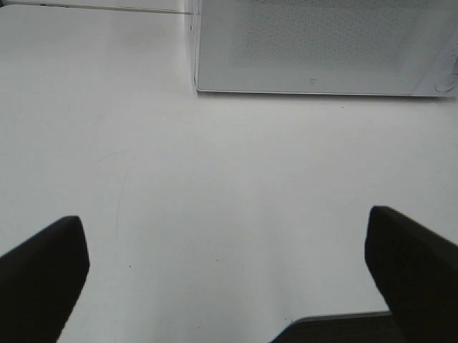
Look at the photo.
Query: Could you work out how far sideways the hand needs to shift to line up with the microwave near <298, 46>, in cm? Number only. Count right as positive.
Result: 9.8
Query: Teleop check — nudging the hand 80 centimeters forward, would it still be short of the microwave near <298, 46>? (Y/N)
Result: N.
